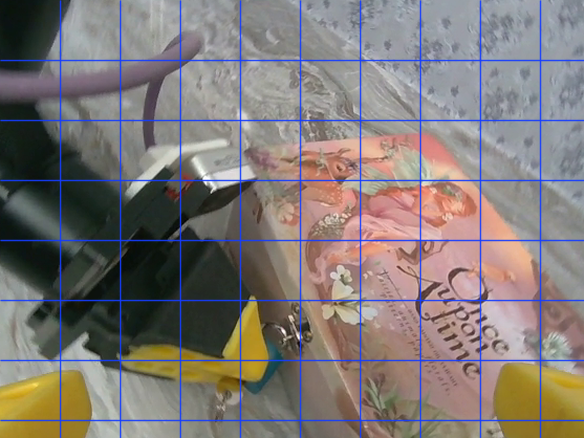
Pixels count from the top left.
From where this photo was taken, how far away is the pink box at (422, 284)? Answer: Somewhere near 246 mm.
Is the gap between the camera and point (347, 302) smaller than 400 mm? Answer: Yes.
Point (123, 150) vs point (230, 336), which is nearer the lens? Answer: That would be point (230, 336).
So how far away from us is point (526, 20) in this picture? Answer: Its depth is about 471 mm.
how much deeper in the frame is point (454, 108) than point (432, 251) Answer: by 299 mm
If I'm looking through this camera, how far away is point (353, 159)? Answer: 296 mm, roughly.
